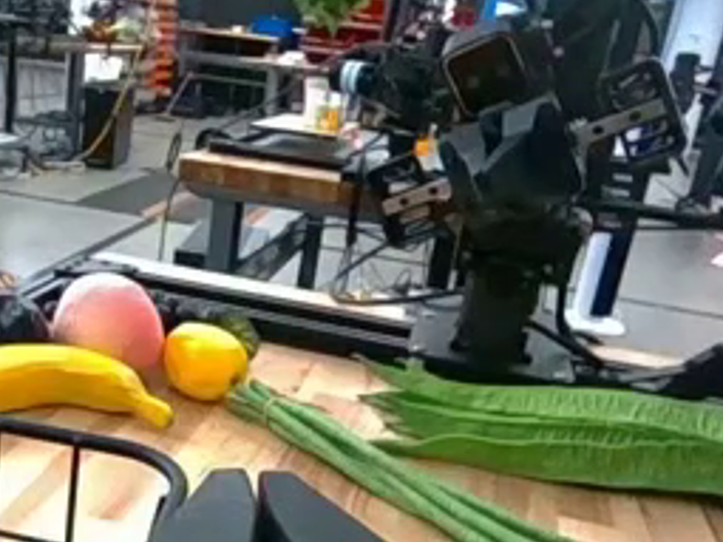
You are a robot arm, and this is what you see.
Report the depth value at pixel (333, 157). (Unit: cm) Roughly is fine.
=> Roughly 192 cm.
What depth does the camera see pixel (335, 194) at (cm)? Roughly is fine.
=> Roughly 173 cm.
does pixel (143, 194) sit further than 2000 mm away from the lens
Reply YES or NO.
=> YES.
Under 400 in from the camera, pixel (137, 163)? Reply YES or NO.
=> YES.
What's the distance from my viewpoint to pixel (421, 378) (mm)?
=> Roughly 655 mm.
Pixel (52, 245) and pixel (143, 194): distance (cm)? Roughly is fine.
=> Roughly 118 cm.
